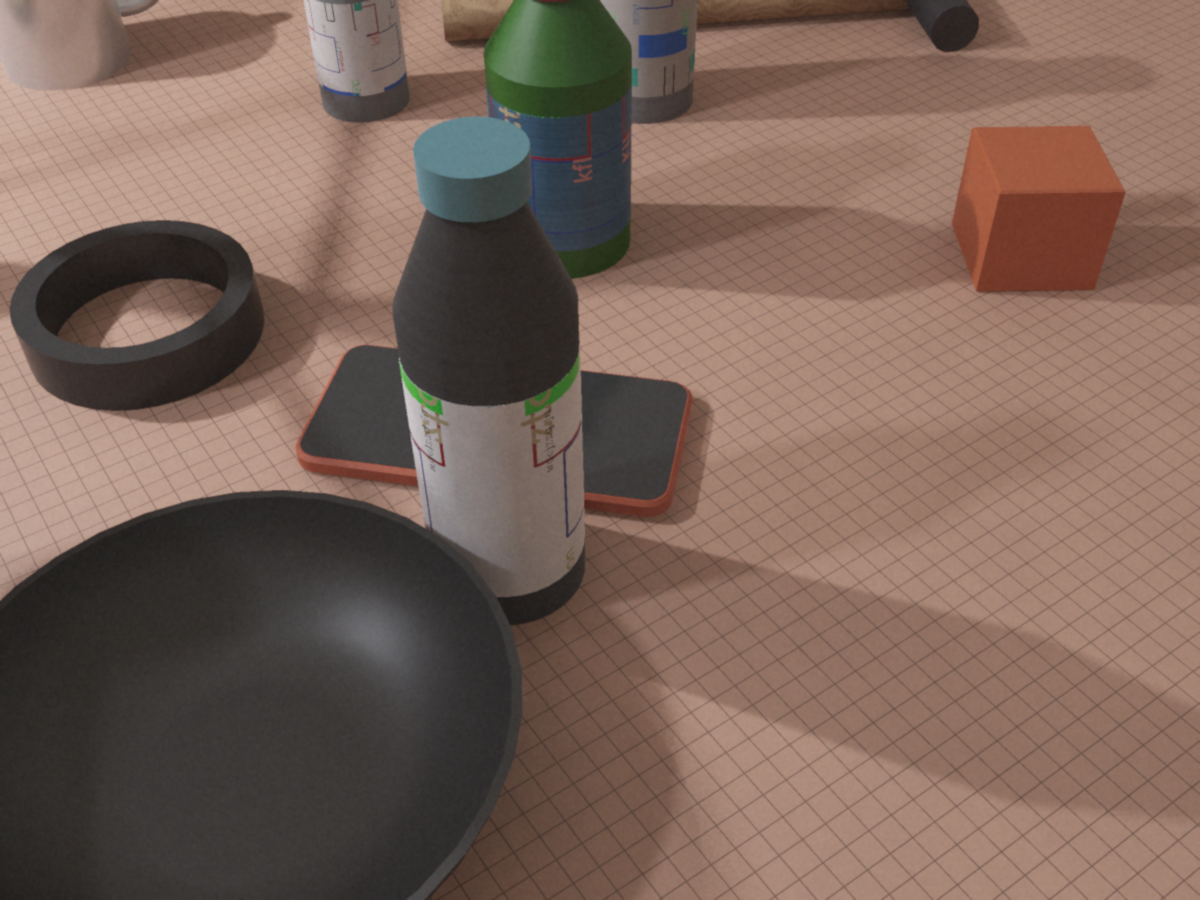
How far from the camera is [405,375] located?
37.0 centimetres

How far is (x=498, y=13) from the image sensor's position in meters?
0.705

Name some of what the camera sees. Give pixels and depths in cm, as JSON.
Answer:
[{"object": "bottle", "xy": [493, 369], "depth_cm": 35.0}, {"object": "block", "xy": [1036, 208], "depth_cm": 52.4}]

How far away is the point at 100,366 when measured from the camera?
49.0 cm

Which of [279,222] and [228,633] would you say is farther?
[279,222]

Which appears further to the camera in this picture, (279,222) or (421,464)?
(279,222)

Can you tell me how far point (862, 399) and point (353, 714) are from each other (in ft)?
0.761

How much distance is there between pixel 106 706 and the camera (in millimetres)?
397

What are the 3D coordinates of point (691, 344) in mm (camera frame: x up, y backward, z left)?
(43, -531, -38)

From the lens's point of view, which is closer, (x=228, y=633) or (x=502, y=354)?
(x=502, y=354)

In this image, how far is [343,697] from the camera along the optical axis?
403 mm

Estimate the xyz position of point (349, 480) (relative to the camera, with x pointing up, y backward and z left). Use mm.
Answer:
(-11, -477, 93)

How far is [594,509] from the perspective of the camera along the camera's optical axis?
1.518ft

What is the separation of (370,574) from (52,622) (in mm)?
97

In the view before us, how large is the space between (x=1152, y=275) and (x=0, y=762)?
0.484 metres

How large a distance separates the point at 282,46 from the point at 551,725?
0.475 metres

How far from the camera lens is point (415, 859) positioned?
0.352 meters

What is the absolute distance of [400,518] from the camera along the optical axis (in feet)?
1.336
